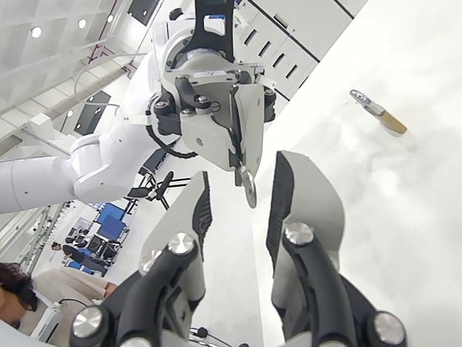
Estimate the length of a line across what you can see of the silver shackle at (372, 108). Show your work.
Physical size: about 6.9 cm
Edges: (351, 90), (403, 134)
Size in the image = sqrt((403 - 351)^2 + (134 - 90)^2) = 68 px
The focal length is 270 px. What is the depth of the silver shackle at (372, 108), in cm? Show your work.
Depth = focal length * physical size / size in the image = 270 * 6.9 / 68 = 27.4 cm
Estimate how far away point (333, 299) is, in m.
0.069
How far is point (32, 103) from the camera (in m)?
5.119
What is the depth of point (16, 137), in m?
4.835
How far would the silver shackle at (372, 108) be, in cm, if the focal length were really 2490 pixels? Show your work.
Depth = focal length * physical size / size in the image = 2490 * 6.9 / 68 = 252.7 cm
